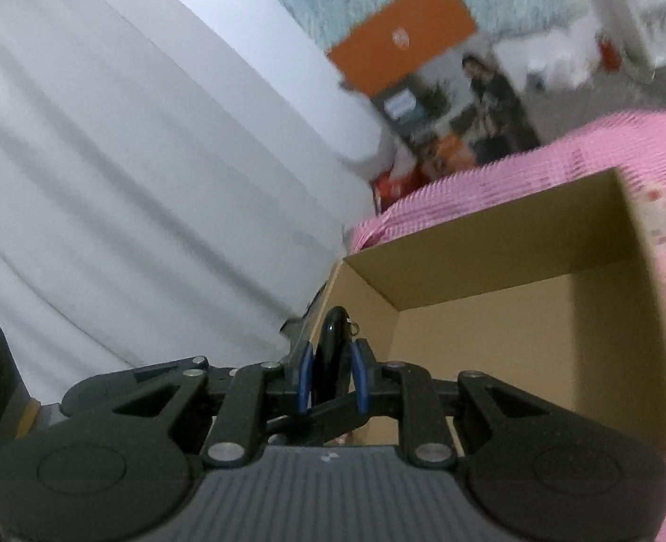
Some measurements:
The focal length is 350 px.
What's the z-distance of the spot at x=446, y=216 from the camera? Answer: The distance between the camera and the spot at x=446, y=216 comes out to 49.4 centimeters.
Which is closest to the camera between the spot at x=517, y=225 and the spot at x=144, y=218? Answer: Of the spot at x=517, y=225 and the spot at x=144, y=218, the lower depth value goes to the spot at x=517, y=225.
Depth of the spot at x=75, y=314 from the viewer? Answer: The range from the camera to the spot at x=75, y=314 is 90.5 centimeters.
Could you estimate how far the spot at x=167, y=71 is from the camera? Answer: The distance between the camera and the spot at x=167, y=71 comes out to 120.9 centimeters.
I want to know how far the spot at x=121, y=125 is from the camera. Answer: The spot at x=121, y=125 has a depth from the camera of 107.4 centimeters.
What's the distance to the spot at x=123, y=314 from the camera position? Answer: The camera is separated from the spot at x=123, y=314 by 102.5 centimeters.
